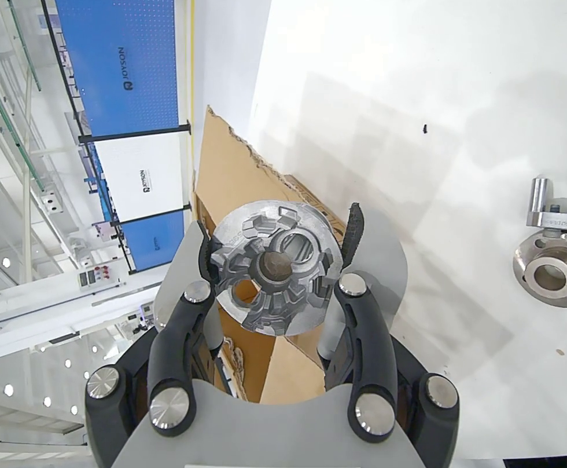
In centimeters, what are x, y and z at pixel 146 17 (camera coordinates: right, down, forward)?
(-119.5, -186.9, 216.7)

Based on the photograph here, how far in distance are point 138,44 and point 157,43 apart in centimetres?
16.1

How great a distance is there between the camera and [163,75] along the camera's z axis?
2614 millimetres

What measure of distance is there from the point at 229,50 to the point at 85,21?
1.264 m

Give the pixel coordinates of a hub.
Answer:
(273, 277)

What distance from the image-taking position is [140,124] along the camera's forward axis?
2.894 meters

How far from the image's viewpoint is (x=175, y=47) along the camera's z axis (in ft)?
8.090

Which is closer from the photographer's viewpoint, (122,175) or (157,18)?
(157,18)

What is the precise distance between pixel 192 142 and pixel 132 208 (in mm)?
1309

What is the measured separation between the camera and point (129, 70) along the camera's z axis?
2437 millimetres

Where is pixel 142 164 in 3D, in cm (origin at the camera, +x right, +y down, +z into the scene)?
(-175.1, -85.7, 329.6)

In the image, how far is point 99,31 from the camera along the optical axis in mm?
2086

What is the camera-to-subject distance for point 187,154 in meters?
3.499

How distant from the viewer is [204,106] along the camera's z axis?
103.11 inches

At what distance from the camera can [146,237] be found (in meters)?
4.290

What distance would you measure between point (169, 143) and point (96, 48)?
3.976ft
